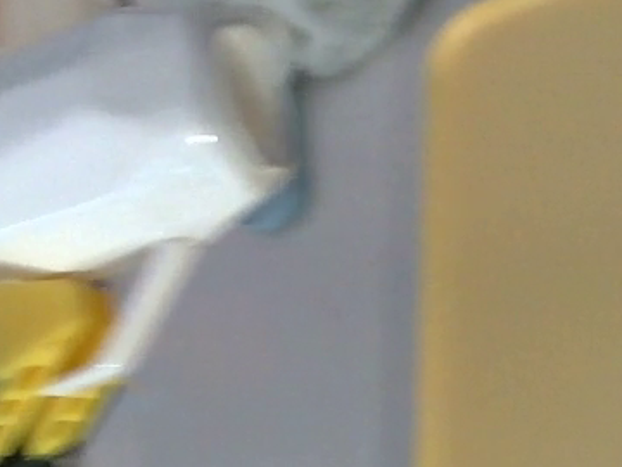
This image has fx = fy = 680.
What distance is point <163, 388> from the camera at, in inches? 23.1 inches
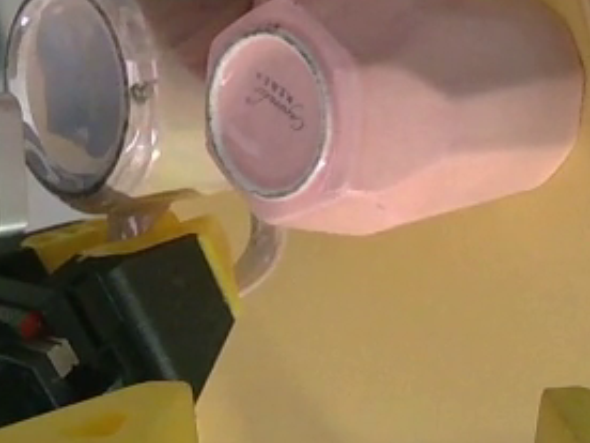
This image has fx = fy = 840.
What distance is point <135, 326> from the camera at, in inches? 10.4 inches
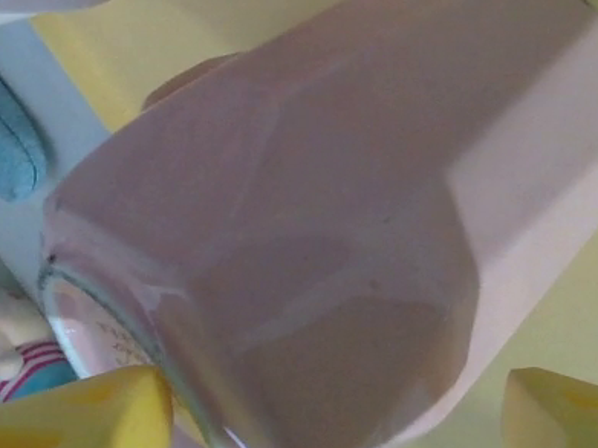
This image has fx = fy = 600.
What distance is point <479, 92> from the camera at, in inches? 4.0 inches
